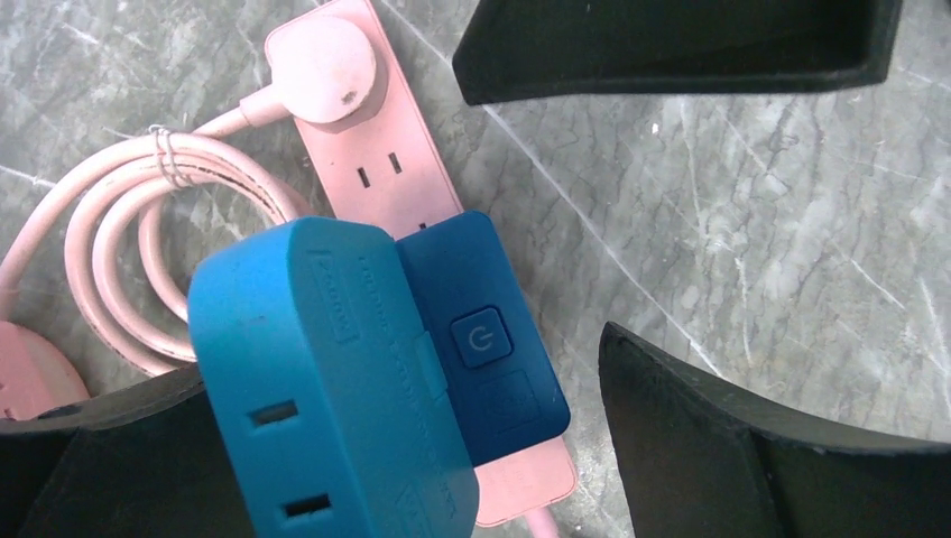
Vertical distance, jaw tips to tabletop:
2 inches.
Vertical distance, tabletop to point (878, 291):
0 inches.
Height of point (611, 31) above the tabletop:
4 inches.
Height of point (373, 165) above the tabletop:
1 inch.
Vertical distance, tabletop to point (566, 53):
4 inches.
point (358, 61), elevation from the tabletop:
2 inches.
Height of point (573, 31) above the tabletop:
4 inches.
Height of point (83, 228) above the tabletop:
1 inch.
